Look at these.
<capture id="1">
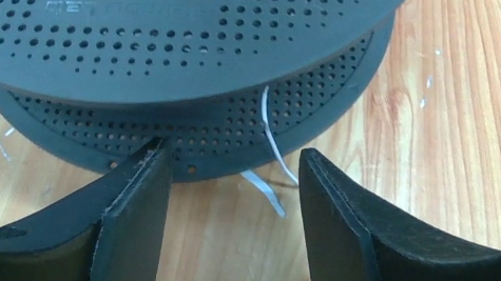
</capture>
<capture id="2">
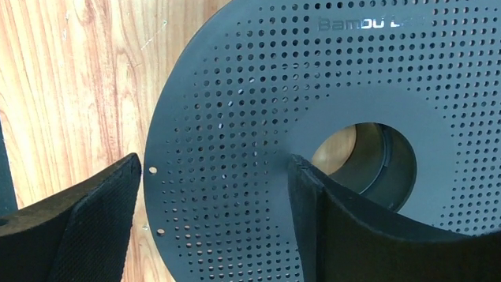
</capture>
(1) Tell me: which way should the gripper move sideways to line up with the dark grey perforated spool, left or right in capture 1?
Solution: left
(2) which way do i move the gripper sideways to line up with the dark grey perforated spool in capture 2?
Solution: right
